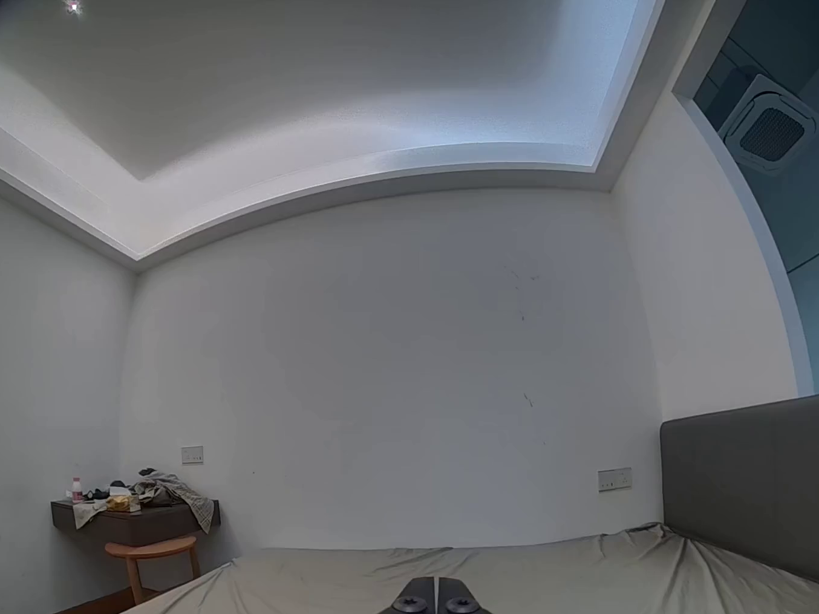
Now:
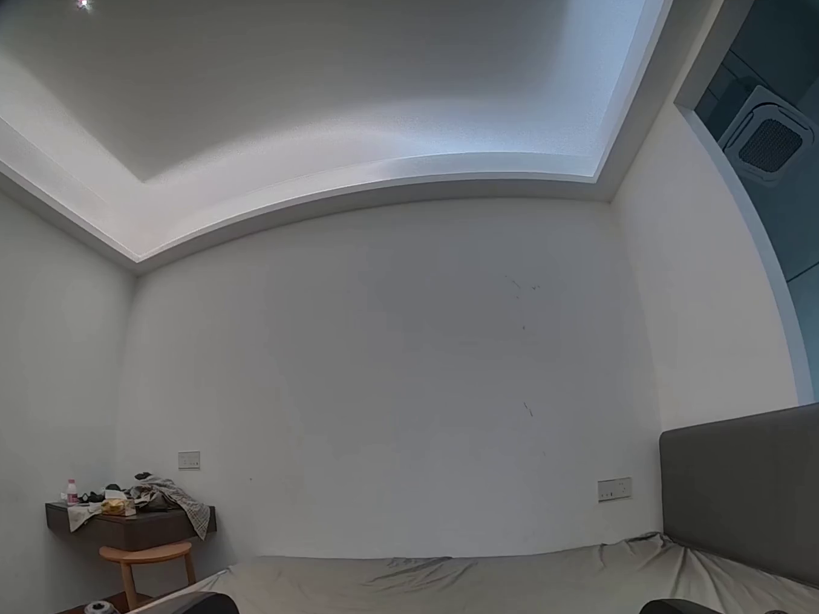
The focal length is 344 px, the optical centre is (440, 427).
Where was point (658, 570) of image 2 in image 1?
[657, 561]
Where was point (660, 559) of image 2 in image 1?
[660, 549]
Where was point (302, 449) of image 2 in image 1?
[304, 442]
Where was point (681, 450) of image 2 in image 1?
[682, 440]
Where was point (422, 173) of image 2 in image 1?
[420, 165]
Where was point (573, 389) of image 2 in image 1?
[573, 380]
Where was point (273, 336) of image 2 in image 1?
[273, 330]
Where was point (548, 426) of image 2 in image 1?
[548, 417]
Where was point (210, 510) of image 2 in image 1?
[213, 504]
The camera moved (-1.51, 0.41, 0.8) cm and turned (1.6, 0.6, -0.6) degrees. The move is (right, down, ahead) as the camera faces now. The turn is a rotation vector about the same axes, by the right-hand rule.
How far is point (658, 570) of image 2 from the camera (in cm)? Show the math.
In image 1: (657, 561)
Lens distortion: too large to triangulate
Depth ≈ 98.4 cm
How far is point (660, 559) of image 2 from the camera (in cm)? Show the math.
In image 1: (660, 549)
Lens distortion: too large to triangulate
Depth ≈ 108.4 cm
